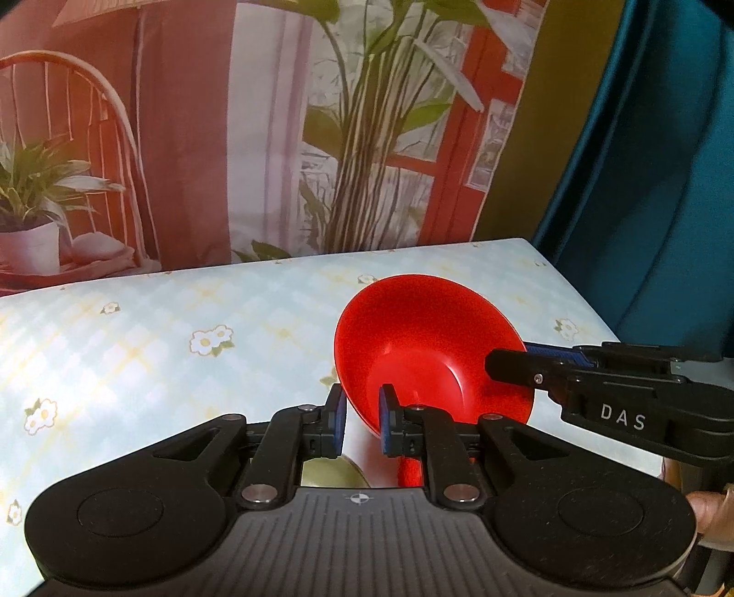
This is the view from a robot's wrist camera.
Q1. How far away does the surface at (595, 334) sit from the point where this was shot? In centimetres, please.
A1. 37.4 centimetres, roughly.

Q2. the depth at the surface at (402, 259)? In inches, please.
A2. It's about 16.7 inches away.

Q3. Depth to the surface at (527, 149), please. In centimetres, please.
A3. The camera is 44.5 centimetres from the surface at (527, 149).

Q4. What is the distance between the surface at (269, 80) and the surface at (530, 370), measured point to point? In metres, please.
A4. Close to 0.345 metres.

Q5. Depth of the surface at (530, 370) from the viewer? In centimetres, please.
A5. About 14.6 centimetres from the camera.

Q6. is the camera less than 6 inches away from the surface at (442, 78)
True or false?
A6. false

